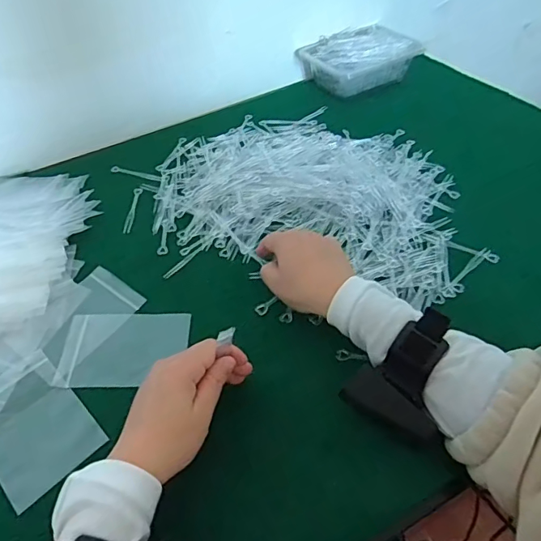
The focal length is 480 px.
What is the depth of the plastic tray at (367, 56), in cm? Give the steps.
Edges: (307, 79), (418, 41)
Real size ≈ 19.7 cm
Size in pixels = √((418 − 307)² + (79 − 41)²) = 117 px
Depth = focal length × real size ÷ size in pixels = 480 × 19.7 ÷ 117 = 80.8 cm
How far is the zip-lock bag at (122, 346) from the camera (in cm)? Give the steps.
Edges: (62, 349), (186, 348)
Real size ≈ 12.1 cm
Size in pixels = √((186 − 62)² + (349 − 348)²) = 124 px
Depth = focal length × real size ÷ size in pixels = 480 × 12.1 ÷ 124 = 46.8 cm
